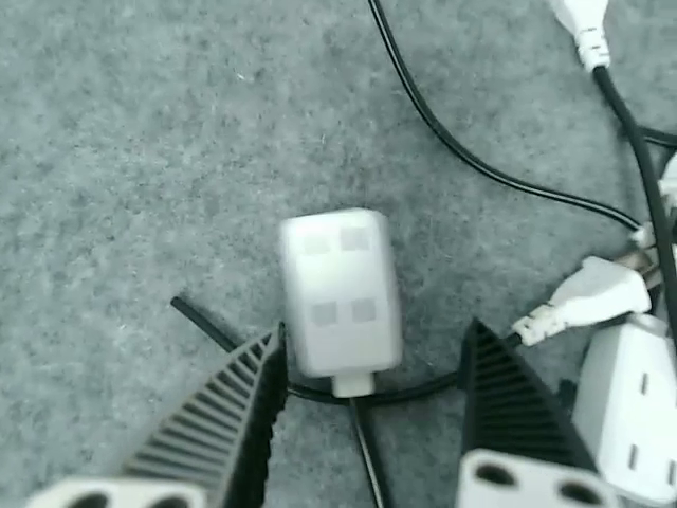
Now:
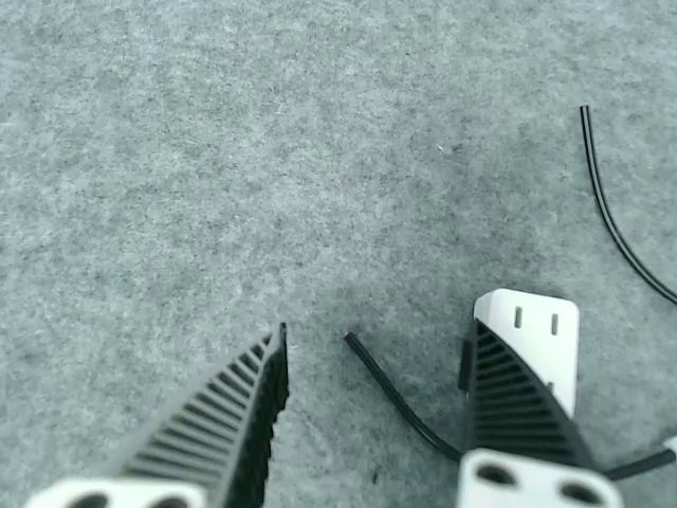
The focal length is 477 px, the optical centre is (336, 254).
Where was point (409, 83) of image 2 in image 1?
[194, 11]
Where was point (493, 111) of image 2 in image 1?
[292, 24]
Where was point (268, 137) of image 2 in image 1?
[47, 108]
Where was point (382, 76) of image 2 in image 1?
[163, 11]
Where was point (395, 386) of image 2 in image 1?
[236, 340]
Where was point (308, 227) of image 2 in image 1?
[111, 196]
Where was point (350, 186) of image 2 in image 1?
[150, 141]
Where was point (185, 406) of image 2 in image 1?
on the gripper
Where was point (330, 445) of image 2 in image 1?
hidden
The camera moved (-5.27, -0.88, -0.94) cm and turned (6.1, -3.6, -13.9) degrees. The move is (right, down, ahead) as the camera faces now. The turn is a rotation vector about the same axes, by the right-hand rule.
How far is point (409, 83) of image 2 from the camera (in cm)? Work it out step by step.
Same point in image 1: (194, 11)
Lens distortion: small
With the camera's turn undone = (194, 11) rotated by (-6.1, 3.6, 13.9) degrees = (284, 53)
Shift in x = 284 - 409 = -125 px
Pixels from centre = 284 - 336 = -52 px
Depth = (focal length · move right - pixels from centre · move ahead) / shift = (477 · (-5.27) - (-52) · (-0.94)) / (-125) = (-2513.79 - 48.88) / (-125) = -2562.67 / (-125) = 20.5 cm
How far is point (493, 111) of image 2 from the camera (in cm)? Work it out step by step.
Same point in image 1: (292, 24)
Lens distortion: small
With the camera's turn undone = (292, 24) rotated by (-6.1, 3.6, 13.9) degrees = (371, 83)
Shift in x = 371 - 493 = -122 px
Pixels from centre = 371 - 336 = 35 px
Depth = (focal length · move right - pixels from centre · move ahead) / shift = (477 · (-5.27) - 35 · (-0.94)) / (-122) = (-2513.79 - (-32.9)) / (-122) = -2480.89 / (-122) = 20.3 cm
